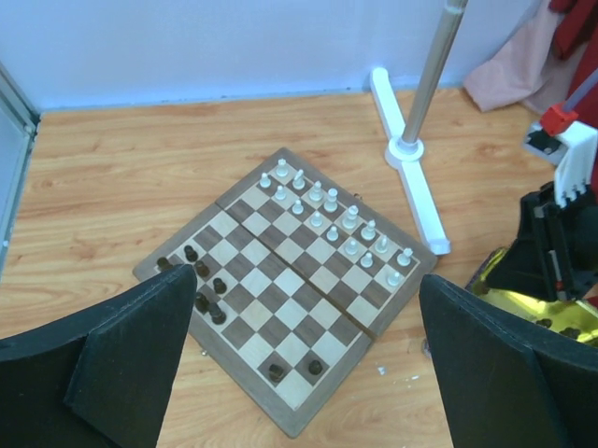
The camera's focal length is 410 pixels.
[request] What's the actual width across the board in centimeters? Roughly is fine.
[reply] 29 centimeters.
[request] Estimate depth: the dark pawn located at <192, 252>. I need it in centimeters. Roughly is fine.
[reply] 51 centimeters.
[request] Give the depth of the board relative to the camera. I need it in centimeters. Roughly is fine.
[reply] 50 centimeters.
